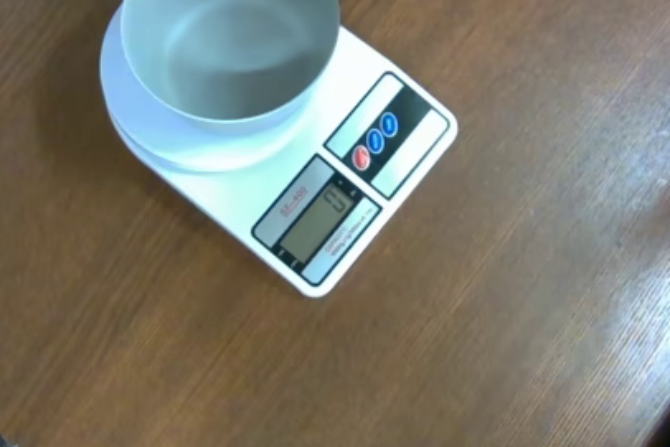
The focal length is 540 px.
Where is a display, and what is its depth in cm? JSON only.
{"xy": [330, 208], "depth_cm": 34.1}
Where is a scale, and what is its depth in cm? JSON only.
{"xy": [304, 183], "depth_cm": 34.1}
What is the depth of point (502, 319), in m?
0.345
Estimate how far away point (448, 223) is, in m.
0.356
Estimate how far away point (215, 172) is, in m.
0.339
